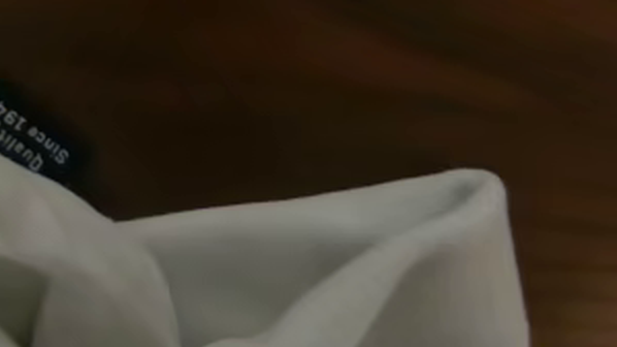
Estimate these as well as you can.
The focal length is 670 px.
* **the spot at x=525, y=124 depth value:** 0.095 m
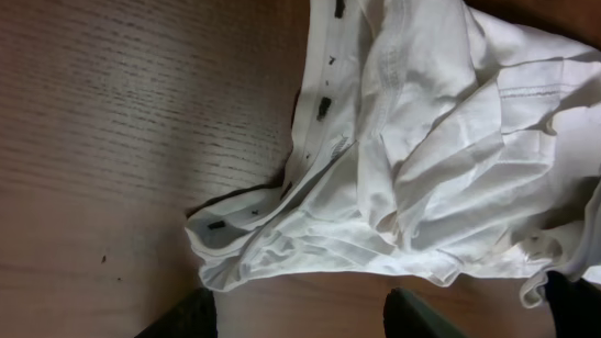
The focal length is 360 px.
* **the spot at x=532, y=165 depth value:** 0.238 m
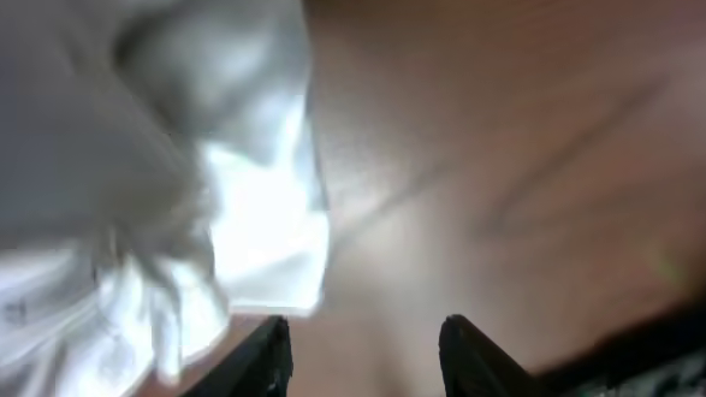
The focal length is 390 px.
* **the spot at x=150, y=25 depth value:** 0.121 m
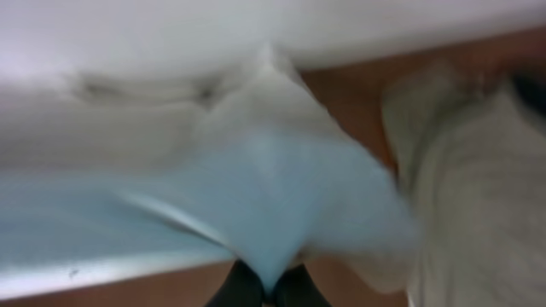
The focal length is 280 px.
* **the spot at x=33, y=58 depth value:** 0.495 m
